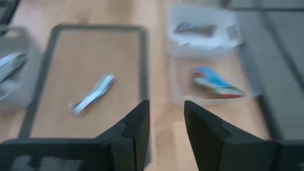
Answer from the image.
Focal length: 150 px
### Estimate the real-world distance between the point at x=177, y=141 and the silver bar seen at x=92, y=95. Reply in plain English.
Roughly 23.7 centimeters.

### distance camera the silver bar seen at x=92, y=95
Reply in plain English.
It's 38.7 centimeters away.

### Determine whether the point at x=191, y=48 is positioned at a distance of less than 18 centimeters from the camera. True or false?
False

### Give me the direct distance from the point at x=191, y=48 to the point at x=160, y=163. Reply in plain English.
Roughly 29.8 centimeters.

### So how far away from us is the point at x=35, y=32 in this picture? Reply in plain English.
About 47.8 centimeters from the camera.

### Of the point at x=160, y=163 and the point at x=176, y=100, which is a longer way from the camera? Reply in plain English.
I think the point at x=176, y=100.

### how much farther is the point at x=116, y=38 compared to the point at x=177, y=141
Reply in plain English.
Just about 12.3 centimeters.

